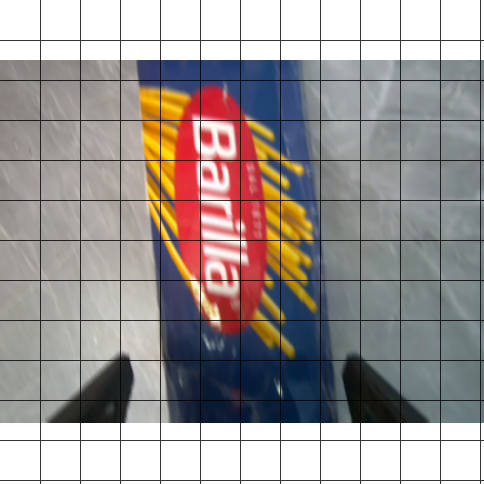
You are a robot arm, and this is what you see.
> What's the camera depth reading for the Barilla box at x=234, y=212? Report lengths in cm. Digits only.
8.3
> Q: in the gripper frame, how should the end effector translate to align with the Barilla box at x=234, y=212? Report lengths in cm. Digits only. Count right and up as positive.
[-0.1, 5.6]
